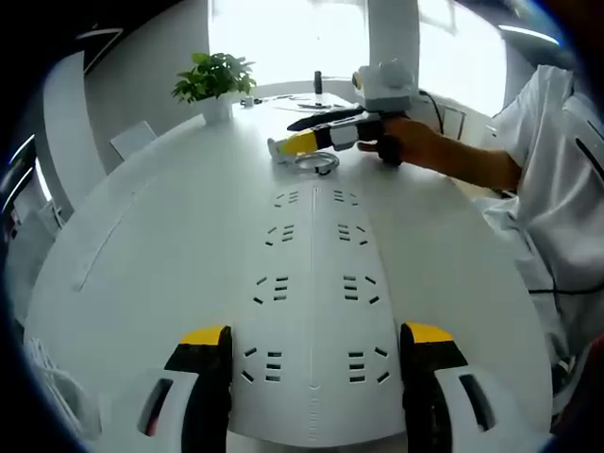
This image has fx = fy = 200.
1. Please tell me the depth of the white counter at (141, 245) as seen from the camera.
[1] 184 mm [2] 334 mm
[1]
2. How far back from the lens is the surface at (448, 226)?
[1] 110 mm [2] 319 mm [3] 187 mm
[3]
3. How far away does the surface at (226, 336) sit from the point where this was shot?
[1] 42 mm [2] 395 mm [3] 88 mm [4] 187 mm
[3]
